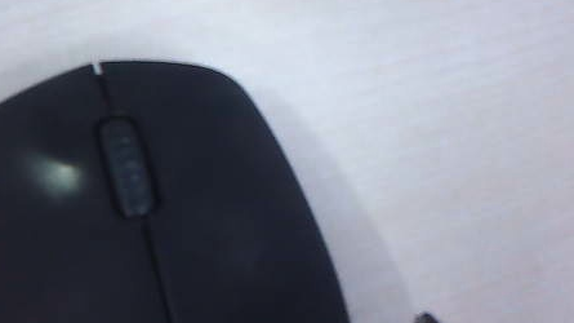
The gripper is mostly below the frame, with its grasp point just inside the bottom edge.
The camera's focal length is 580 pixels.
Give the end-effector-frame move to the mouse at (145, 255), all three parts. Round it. left: 1 cm, up: 1 cm and forward: 0 cm
